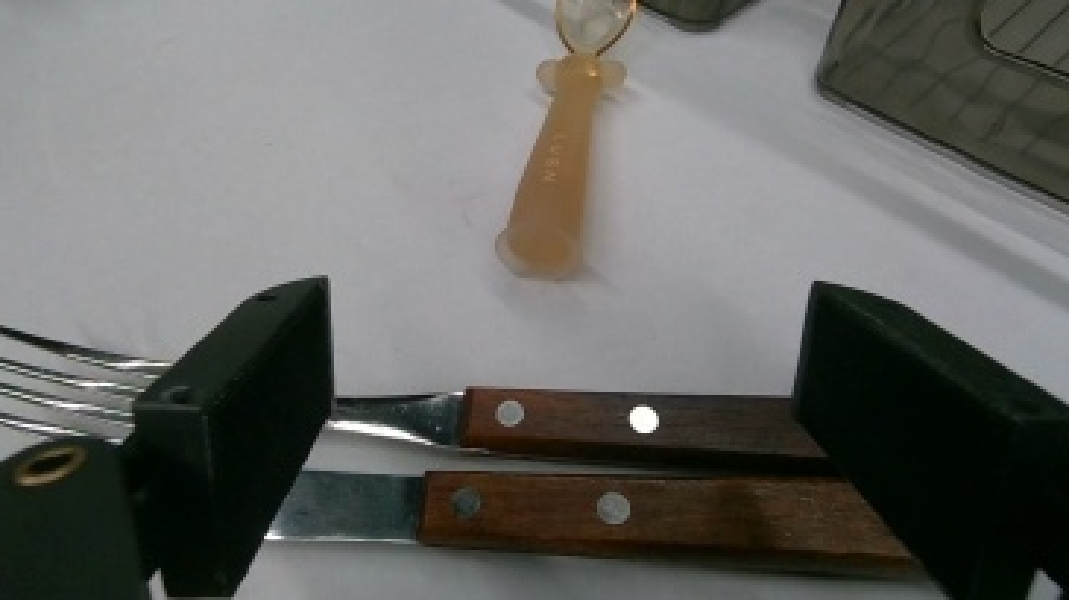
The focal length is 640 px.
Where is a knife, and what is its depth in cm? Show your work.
Position in the image: (774, 522)
Edge pixels: (593, 553), (597, 474)
Span in the image = √((597 - 593)² + (553 - 474)²) = 79 px
Real span ≈ 1.4 cm
Depth = focal length · real span / span in the image = 640 · 1.4 / 79 = 11.3 cm
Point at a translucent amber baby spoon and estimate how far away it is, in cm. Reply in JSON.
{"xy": [537, 244], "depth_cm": 15.6}
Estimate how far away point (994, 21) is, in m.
0.151
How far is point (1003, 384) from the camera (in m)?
0.065
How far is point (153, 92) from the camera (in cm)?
22.2
